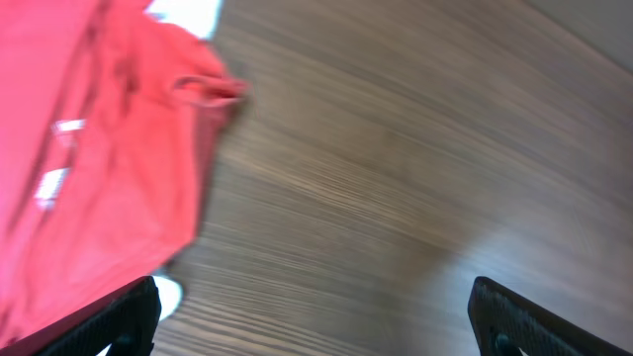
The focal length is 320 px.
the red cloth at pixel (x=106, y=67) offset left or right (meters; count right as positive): -0.163
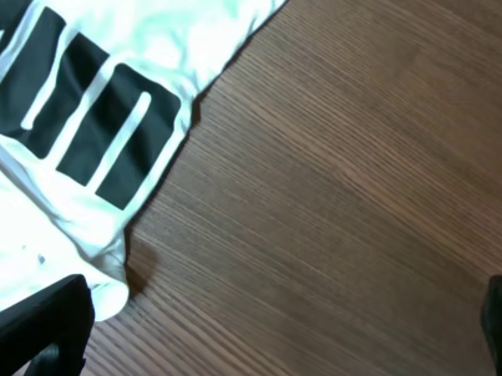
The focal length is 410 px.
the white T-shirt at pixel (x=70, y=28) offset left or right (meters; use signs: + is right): -0.133
